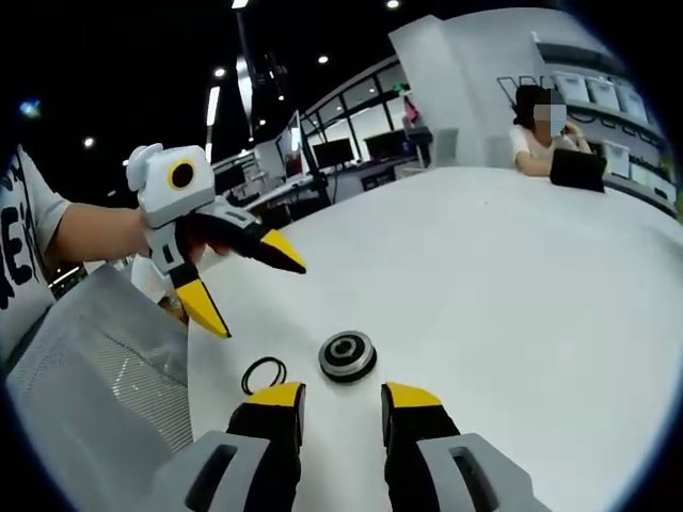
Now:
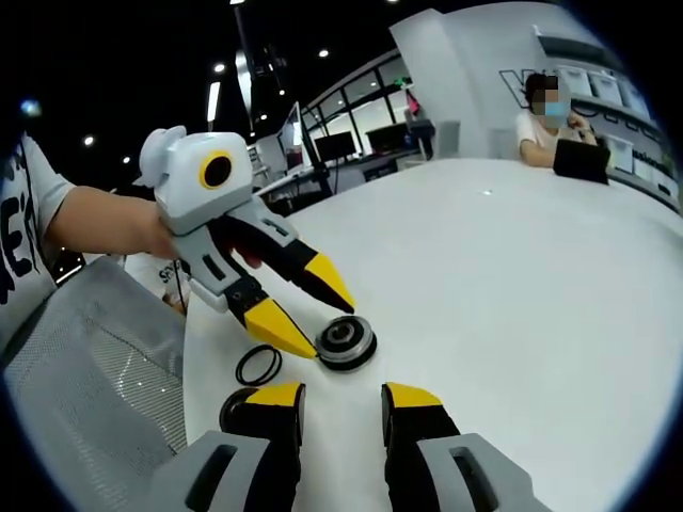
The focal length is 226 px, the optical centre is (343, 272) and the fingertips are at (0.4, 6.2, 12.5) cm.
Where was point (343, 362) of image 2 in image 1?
[345, 375]
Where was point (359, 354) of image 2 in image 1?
[360, 368]
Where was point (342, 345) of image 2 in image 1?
[344, 359]
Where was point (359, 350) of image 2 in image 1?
[360, 364]
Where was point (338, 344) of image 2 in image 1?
[341, 358]
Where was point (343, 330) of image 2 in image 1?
[345, 345]
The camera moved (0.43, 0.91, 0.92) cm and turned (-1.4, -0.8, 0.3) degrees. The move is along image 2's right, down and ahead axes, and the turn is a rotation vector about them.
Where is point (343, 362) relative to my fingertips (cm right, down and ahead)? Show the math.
Match in image 1: (345, 375)
Lens distortion: small
Corrected for the turn = (345, 375) rotated by (1.4, 0.8, -0.3) degrees = (349, 368)
Shift in x = 349 - 343 = 6 px, too small to triangulate
Depth: about 14.2 cm
Right of the camera: about 0.0 cm
Down from the camera: about 6.0 cm
Offset = (right, down, depth) - fingertips = (0.0, 6.0, 14.2) - (0.4, 6.2, 12.5) = (-0.4, -0.2, 1.7) cm
Between the fingers? no
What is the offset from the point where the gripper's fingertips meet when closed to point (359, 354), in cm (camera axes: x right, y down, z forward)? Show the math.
Match in image 1: (360, 368)
Lens distortion: small
Corrected for the turn = (360, 368) rotated by (1.4, 0.8, -0.3) degrees = (363, 362)
Shift in y = 362 - 354 = 8 px, too small to triangulate
Depth: about 14.1 cm
Right of the camera: about 1.0 cm
Down from the camera: about 5.4 cm
Offset = (right, down, depth) - fingertips = (1.0, 5.4, 14.1) - (0.4, 6.2, 12.5) = (0.6, -0.8, 1.6) cm
Between the fingers? no
